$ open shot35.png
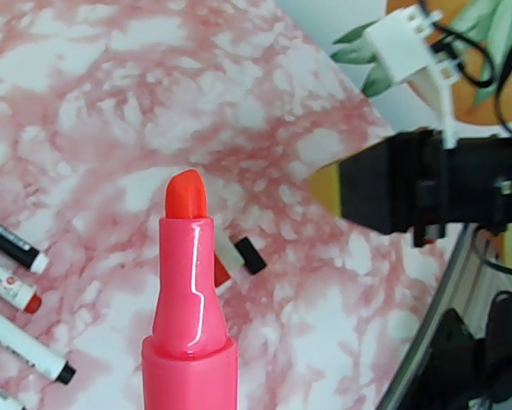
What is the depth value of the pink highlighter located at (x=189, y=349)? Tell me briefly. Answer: About 6.7 centimetres.
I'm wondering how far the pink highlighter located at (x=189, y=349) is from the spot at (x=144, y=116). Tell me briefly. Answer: Around 36.6 centimetres.
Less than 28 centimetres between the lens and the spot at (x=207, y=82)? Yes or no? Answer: no
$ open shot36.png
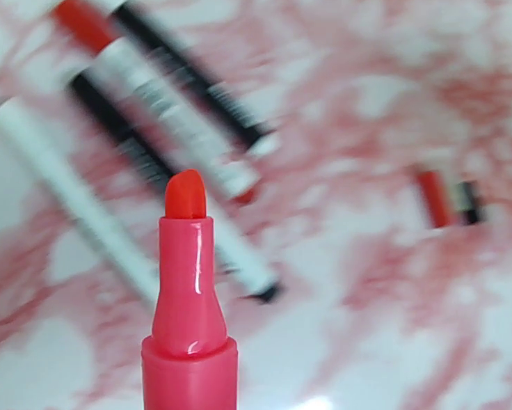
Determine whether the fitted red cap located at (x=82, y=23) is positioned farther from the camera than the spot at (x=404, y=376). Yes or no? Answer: no
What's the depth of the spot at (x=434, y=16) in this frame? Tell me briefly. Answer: 37.4 centimetres, roughly.
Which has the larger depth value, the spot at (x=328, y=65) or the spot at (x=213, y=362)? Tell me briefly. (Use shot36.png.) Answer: The spot at (x=328, y=65) is further.
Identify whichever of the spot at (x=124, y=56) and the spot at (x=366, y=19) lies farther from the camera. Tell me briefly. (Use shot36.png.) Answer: The spot at (x=366, y=19) is further away.
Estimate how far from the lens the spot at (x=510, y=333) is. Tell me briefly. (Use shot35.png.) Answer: About 35.8 centimetres from the camera.
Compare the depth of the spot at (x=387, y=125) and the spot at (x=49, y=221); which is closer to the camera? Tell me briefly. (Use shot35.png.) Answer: The spot at (x=49, y=221), it seems.
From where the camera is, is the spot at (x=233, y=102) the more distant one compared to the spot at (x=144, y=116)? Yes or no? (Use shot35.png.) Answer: yes
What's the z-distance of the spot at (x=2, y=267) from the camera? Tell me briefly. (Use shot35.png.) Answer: About 26.1 centimetres from the camera.
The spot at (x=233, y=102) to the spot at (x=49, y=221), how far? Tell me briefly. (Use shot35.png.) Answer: roughly 24.6 centimetres
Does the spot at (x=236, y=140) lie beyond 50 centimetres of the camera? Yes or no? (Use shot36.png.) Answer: no
